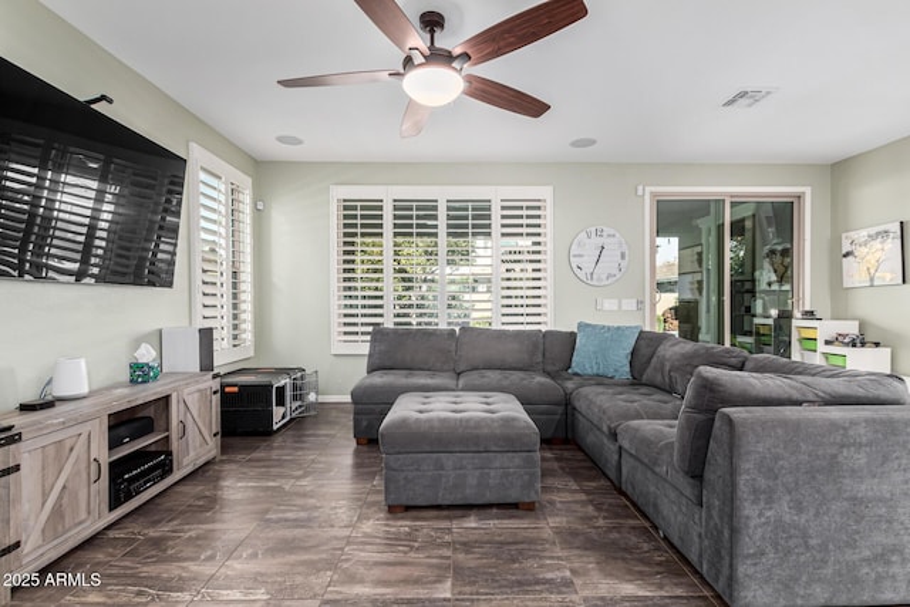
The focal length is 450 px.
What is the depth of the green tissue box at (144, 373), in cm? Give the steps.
Edges: (128, 373), (160, 373)
True size ≈ 20.0 cm
Apparent size = 160 - 128 = 32 px
Depth = focal length * true size / apparent size = 450 * 20.0 / 32 = 281.2 cm
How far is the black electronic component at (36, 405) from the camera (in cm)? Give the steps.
Edges: (18, 408), (55, 401)
True size ≈ 17.6 cm
Apparent size = sqrt((55 - 18)^2 + (408 - 401)^2) = 38 px
Depth = focal length * true size / apparent size = 450 * 17.6 / 38 = 208.4 cm
